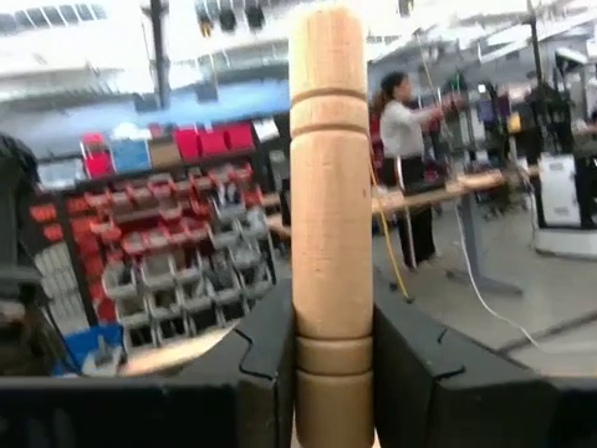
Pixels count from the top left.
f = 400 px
<question>How far away does the spot at (171, 270) sit from the point where this was shot? Roughly is fine. Tell me briefly.</question>
<answer>Seen from the camera, the spot at (171, 270) lies at a depth of 205 centimetres.</answer>
<question>How far away does the spot at (509, 303) sit from the point where this was shot? Roughly is fine. Tell me briefly.</question>
<answer>Seen from the camera, the spot at (509, 303) lies at a depth of 256 centimetres.</answer>
<question>How far away does the spot at (555, 39) sit from the point where this was shot? Roughly is fine. Tell me briefly.</question>
<answer>Seen from the camera, the spot at (555, 39) lies at a depth of 447 centimetres.</answer>
<question>How far away does the spot at (491, 248) sit from the point where this was shot? Roughly is fine. Tell me briefly.</question>
<answer>Seen from the camera, the spot at (491, 248) lies at a depth of 367 centimetres.</answer>
